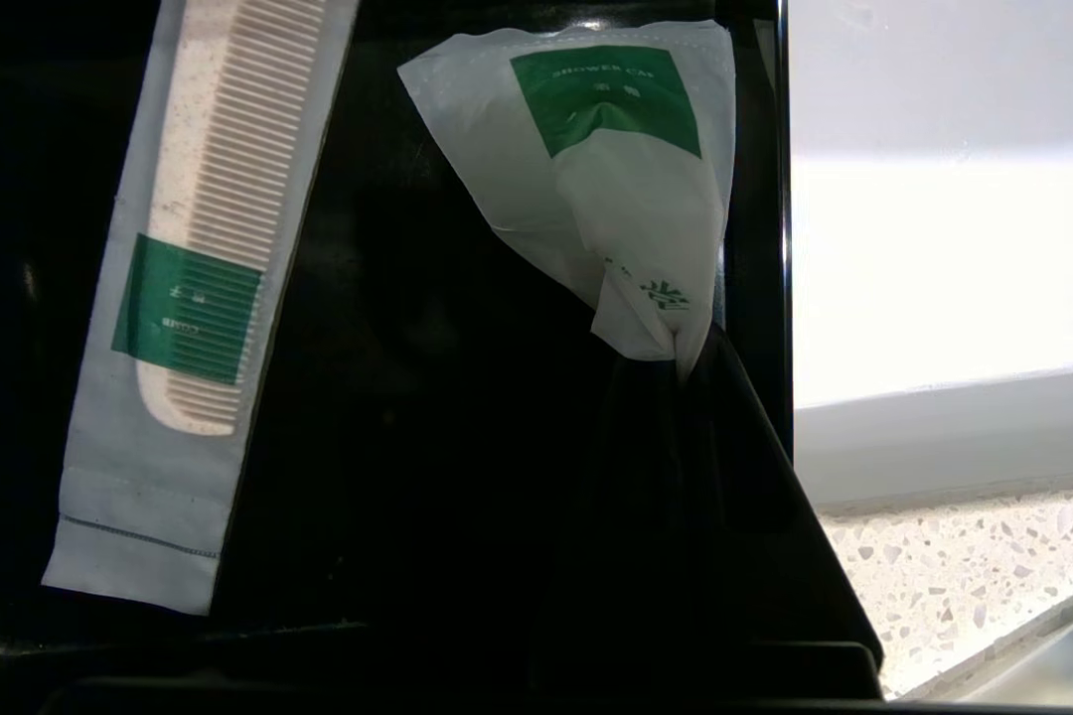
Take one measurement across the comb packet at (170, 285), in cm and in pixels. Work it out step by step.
Actual size ≈ 4.0 cm
Edges: (100, 268), (278, 311)
Size in pixels = sqrt((278 - 100)^2 + (311 - 268)^2) = 183 px
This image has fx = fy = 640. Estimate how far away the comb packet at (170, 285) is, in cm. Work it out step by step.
Depth = focal length * actual size / size in pixels = 640 * 4.0 / 183 = 14.0 cm
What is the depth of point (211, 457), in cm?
15.7
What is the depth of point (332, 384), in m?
0.16
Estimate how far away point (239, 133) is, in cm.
14.4
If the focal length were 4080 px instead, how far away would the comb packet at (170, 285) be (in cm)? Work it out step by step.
Depth = focal length * actual size / size in pixels = 4080 * 4.0 / 183 = 89.2 cm
